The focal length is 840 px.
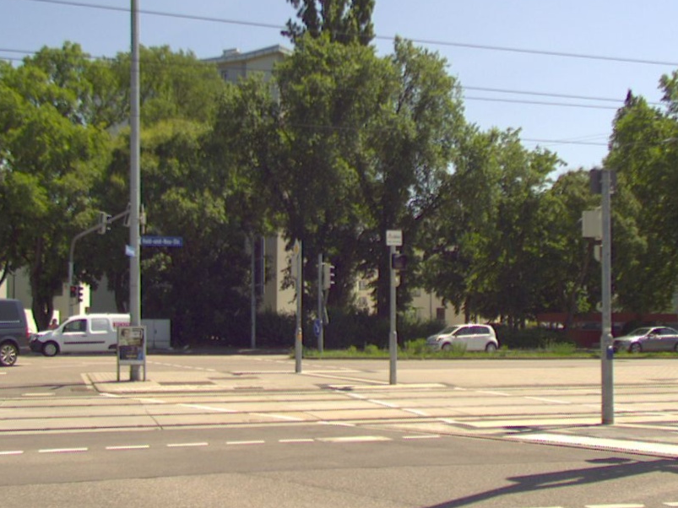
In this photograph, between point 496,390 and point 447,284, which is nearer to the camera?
point 496,390

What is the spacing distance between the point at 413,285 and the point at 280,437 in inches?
1441

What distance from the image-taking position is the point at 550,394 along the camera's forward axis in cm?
1825

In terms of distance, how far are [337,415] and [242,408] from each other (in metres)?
2.04

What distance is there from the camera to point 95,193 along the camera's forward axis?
41742 mm

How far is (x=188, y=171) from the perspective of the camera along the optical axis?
40116mm

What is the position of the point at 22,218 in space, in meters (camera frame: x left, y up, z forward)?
(16.66, 1.82, 43.39)

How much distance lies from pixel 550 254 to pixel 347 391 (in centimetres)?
3411

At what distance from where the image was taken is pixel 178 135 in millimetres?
40864

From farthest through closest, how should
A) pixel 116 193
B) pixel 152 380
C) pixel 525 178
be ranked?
1. pixel 525 178
2. pixel 116 193
3. pixel 152 380

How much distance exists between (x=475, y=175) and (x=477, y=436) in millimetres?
35304

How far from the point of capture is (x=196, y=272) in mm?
43302

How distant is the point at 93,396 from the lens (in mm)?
17166

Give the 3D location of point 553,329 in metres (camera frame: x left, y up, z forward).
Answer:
(-13.08, -4.56, 52.74)

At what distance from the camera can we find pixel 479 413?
14110mm

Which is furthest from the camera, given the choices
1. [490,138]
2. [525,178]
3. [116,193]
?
[525,178]

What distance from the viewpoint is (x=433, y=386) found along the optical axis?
19876mm

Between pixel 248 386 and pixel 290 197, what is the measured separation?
2225 centimetres

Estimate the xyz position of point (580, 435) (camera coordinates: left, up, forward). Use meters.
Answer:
(-3.09, -2.28, 10.99)

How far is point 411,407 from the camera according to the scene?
15.2m

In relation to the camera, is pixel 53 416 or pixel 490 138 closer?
pixel 53 416

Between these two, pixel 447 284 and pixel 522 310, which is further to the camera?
pixel 447 284

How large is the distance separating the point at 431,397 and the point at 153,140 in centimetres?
2799
